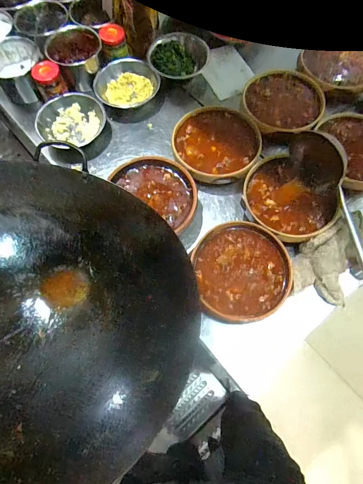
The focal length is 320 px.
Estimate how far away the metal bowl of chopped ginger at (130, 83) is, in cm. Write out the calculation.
Edge pixels: (93, 83), (160, 83)
True size ≈ 17.8 cm
Size in the image = 160 - 93 = 67 px
Depth = focal length × true size / size in the image = 320 × 17.8 / 67 = 85.0 cm
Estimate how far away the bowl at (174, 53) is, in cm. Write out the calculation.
Edge pixels: (146, 56), (209, 56)
True size ≈ 17.0 cm
Size in the image = 209 - 146 = 63 px
Depth = focal length × true size / size in the image = 320 × 17.0 / 63 = 86.3 cm
